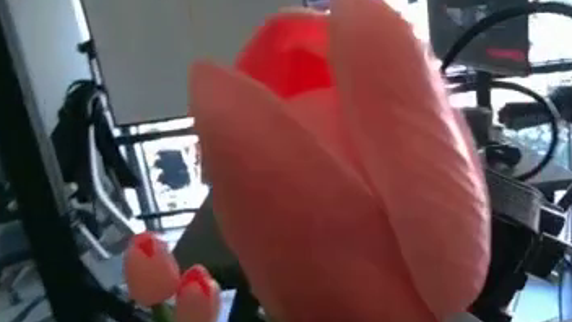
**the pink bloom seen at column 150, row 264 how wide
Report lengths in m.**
approximately 0.029 metres

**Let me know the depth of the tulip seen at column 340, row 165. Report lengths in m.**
approximately 0.076 metres

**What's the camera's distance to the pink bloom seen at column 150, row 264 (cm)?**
approximately 31.1 centimetres

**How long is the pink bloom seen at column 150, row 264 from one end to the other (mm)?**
approximately 43 millimetres

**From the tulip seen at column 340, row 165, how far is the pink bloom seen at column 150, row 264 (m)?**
approximately 0.266 metres

